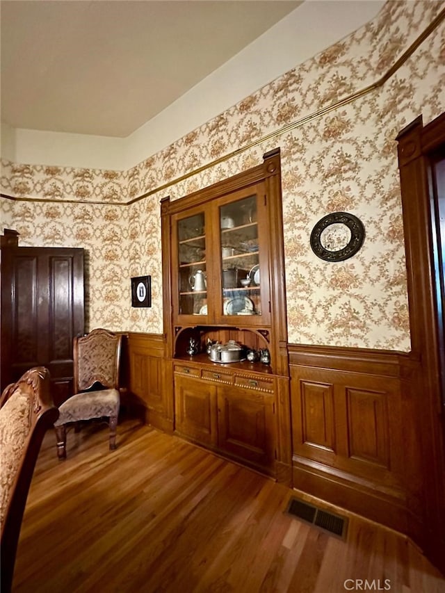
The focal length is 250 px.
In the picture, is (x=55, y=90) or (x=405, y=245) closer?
(x=405, y=245)

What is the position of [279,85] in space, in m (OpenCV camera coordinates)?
(0.45, -1.64, 1.95)

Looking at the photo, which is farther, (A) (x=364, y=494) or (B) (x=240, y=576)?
(A) (x=364, y=494)

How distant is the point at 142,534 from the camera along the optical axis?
1481 millimetres

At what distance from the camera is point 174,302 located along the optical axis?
8.57 ft

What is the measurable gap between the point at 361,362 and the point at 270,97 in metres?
2.09

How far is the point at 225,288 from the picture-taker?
2.24 m

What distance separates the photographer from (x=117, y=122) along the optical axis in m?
2.99

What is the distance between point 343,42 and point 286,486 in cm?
309

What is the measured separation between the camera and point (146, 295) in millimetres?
2906

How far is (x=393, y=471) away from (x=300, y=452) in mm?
560

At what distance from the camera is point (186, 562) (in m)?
1.32

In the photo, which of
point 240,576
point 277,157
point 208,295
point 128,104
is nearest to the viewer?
point 240,576

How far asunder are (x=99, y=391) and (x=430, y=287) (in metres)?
2.90

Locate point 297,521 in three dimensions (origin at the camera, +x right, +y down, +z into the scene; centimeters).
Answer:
(46, 138, 154)

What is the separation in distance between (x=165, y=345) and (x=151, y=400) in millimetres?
700

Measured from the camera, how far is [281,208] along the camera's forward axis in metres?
1.89

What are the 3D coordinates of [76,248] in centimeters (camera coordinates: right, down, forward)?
(-173, -57, 298)

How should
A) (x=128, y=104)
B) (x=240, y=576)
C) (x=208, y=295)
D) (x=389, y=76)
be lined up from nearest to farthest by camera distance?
(x=240, y=576), (x=389, y=76), (x=208, y=295), (x=128, y=104)

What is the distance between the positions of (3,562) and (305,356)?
1648mm

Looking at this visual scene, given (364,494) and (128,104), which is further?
(128,104)

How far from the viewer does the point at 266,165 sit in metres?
1.96

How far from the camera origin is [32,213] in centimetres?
299
